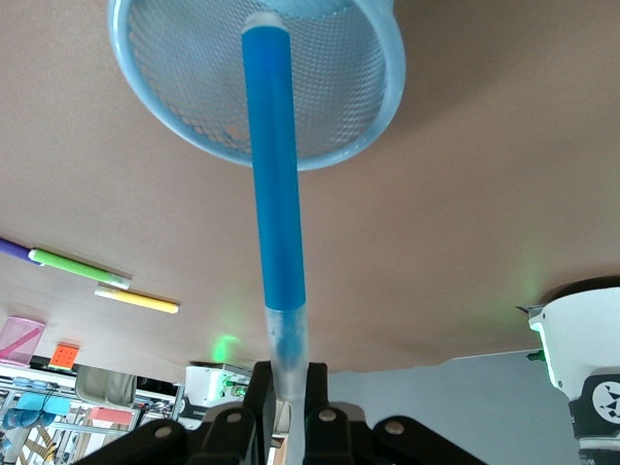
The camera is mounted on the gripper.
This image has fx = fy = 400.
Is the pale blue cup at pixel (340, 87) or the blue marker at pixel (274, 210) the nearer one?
blue marker
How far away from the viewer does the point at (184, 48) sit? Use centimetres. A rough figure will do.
15
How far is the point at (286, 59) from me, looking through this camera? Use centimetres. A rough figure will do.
12
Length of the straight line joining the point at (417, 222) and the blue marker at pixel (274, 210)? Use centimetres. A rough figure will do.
26
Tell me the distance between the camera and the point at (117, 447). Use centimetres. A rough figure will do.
10
